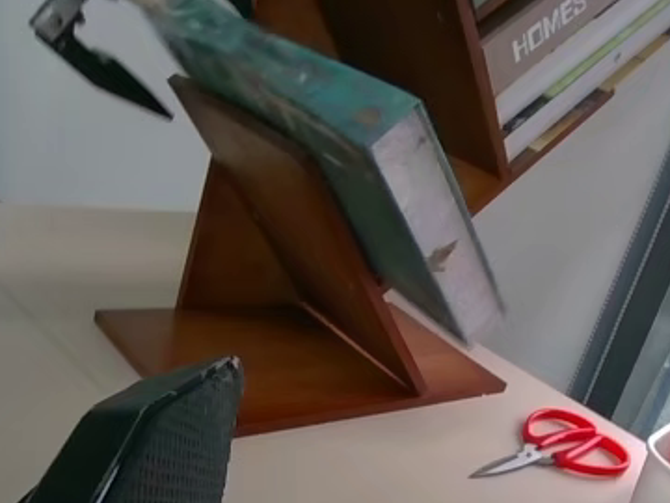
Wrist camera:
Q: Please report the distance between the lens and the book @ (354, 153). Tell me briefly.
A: 355 millimetres, roughly.
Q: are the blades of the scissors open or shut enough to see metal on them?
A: yes, the metal blades of the scissors are visible.
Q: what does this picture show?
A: a thick green book tilted against a brown wooden stand on a pale table, with red-handled scissors nearby, more books on a shelf behind and dark gripper fingers at the left.
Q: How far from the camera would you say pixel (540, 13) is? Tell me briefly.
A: Approximately 481 millimetres.
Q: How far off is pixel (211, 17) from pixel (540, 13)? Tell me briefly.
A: About 214 millimetres, straight-line.
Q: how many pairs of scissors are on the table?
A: just one pair
